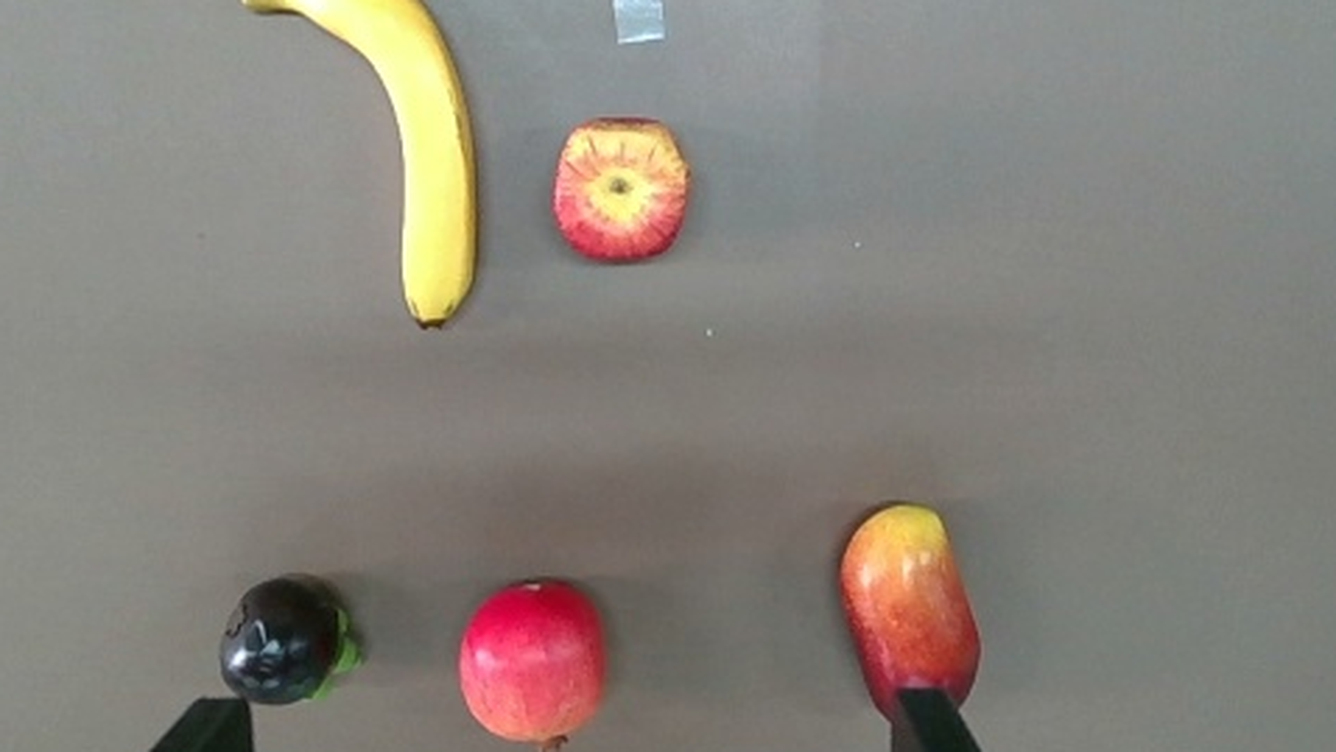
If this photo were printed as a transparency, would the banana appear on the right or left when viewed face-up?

left

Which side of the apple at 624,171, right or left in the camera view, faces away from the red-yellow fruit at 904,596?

left

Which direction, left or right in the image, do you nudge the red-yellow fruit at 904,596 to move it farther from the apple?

right

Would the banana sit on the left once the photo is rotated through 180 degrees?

no

